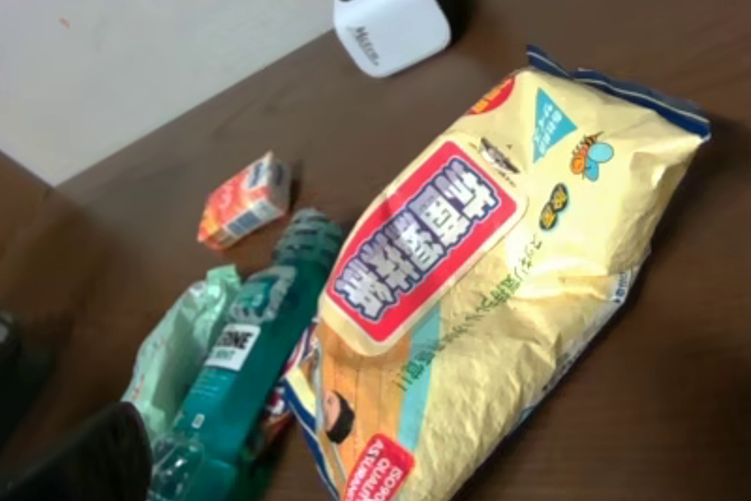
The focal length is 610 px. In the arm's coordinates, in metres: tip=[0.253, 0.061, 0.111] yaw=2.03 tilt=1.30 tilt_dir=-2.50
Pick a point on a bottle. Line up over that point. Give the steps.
Bottle: pixel (271, 310)
Spot straight below the gripper: below the picture
Gap right in the picture: about -0.154 m
Gap up in the picture: about 0.147 m
Picture right, in the arm's axes = (cos(yaw), sin(yaw)) = (cos(2.03), sin(2.03)) = (-0.443, 0.896)
Picture up, in the arm's axes = (-sin(yaw), cos(yaw)) = (-0.896, -0.443)
Move = gap right * picture right + gap up * picture up = -0.154 * (-0.443, 0.896) + 0.147 * (-0.896, -0.443) = (-0.063, -0.203) m
New position = tip + move = (0.253, 0.061) + (-0.063, -0.203) = (0.190, -0.142) m
Distance to move = sqrt((-0.063)^2 + (-0.203)^2) = 0.213 m
Lined up before moving (within 0.02 m)? 0.213 >= 0.02, so no
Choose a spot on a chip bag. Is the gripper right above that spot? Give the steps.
Chip bag: pixel (492, 256)
Spot straight below the gripper: below the picture
Gap right in the picture: about -0.032 m
Gap up in the picture: about 0.129 m
Picture right, in the arm's axes = (cos(yaw), sin(yaw)) = (cos(2.03), sin(2.03)) = (-0.443, 0.896)
Picture up, in the arm's axes = (-sin(yaw), cos(yaw)) = (-0.896, -0.443)
Move = gap right * picture right + gap up * picture up = -0.032 * (-0.443, 0.896) + 0.129 * (-0.896, -0.443) = (-0.101, -0.086) m
New position = tip + move = (0.253, 0.061) + (-0.101, -0.086) = (0.152, -0.025) m
Distance to move = sqrt((-0.101)^2 + (-0.086)^2) = 0.133 m
Lined up (within 0.02 m)? 0.133 >= 0.02, so no
